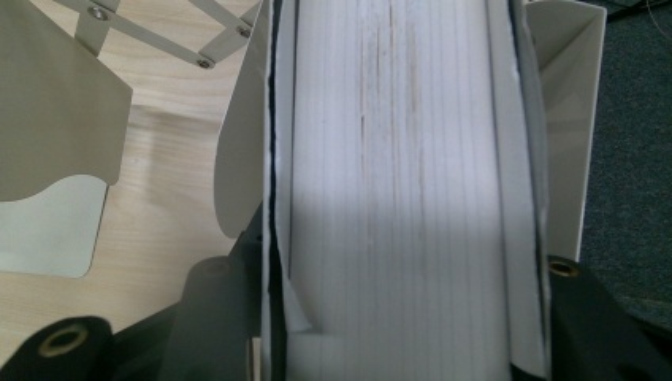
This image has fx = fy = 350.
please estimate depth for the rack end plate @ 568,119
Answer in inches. 4.5 inches.
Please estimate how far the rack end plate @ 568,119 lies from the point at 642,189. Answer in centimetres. 111.3 centimetres.
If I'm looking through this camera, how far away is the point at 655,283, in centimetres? 88.6 centimetres.
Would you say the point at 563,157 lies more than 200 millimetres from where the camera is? No.
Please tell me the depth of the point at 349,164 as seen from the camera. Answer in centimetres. 6.8 centimetres.
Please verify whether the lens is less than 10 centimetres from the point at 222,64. No.
